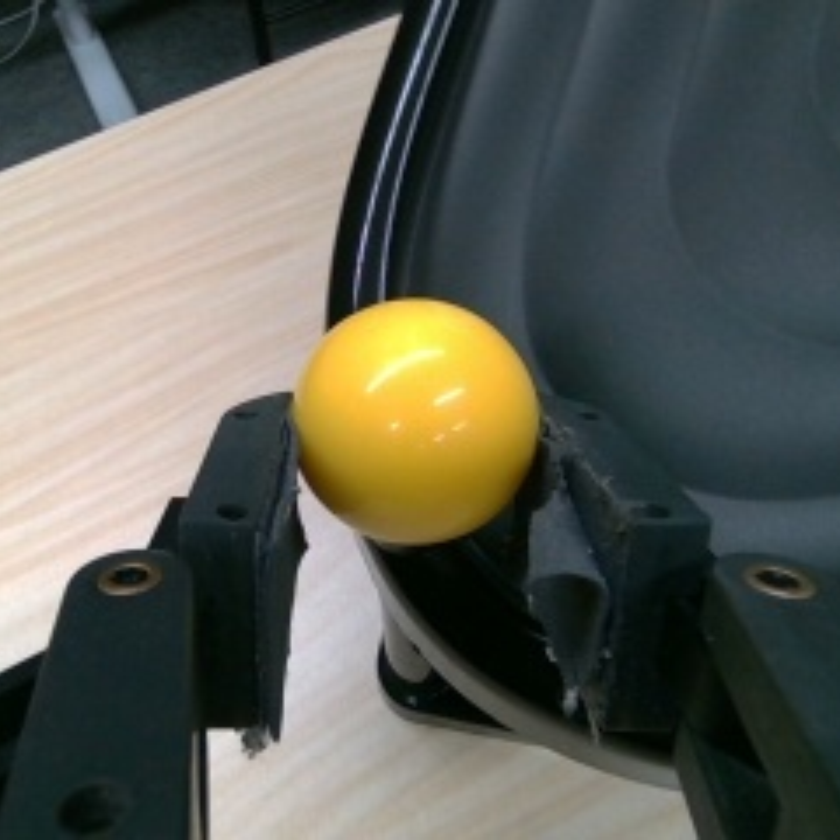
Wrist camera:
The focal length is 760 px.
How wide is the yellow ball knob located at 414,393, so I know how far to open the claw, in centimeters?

About 3.0 cm across.

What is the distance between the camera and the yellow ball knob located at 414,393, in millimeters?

89 mm from the camera.

